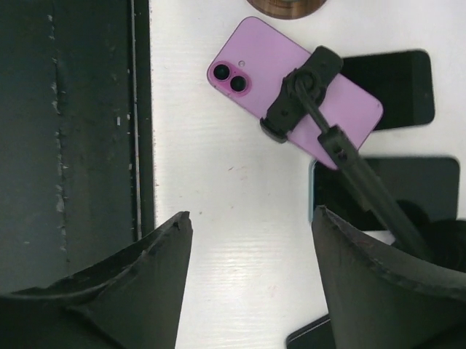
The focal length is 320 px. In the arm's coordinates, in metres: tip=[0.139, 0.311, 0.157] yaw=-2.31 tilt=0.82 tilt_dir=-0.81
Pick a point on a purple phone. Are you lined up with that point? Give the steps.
Purple phone: at (261, 56)
Going straight down, the gripper lands at: (240, 186)
Error right in the image ≈ 0.019 m
Error up in the image ≈ 0.117 m
Image right, in the arm's axes = (cos(yaw), sin(yaw)) = (cos(-2.31), sin(-2.31)) = (-0.674, -0.739)
Image up, in the arm's axes = (-sin(yaw), cos(yaw)) = (0.739, -0.674)
Move = error right * image right + error up * image up = 0.019 * (-0.674, -0.739) + 0.117 * (0.739, -0.674) = (0.074, -0.093) m
New position = tip + move = (0.139, 0.311) + (0.074, -0.093) = (0.213, 0.218) m
Length of the move = sqrt(0.074^2 + (-0.093)^2) = 0.119 m
Lined up (within 0.02 m)? 0.119 >= 0.02, so no
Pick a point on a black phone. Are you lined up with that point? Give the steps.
Black phone: at (391, 74)
Going straight down, the gripper lands at: (240, 186)
Error right in the image ≈ 0.139 m
Error up in the image ≈ 0.103 m
Image right, in the arm's axes = (cos(yaw), sin(yaw)) = (cos(-2.31), sin(-2.31)) = (-0.674, -0.739)
Image up, in the arm's axes = (-sin(yaw), cos(yaw)) = (0.739, -0.674)
Move = error right * image right + error up * image up = 0.139 * (-0.674, -0.739) + 0.103 * (0.739, -0.674) = (-0.018, -0.172) m
New position = tip + move = (0.139, 0.311) + (-0.018, -0.172) = (0.121, 0.139) m
Length of the move = sqrt((-0.018)^2 + (-0.172)^2) = 0.173 m
Lined up (within 0.02 m)? 0.173 >= 0.02, so no
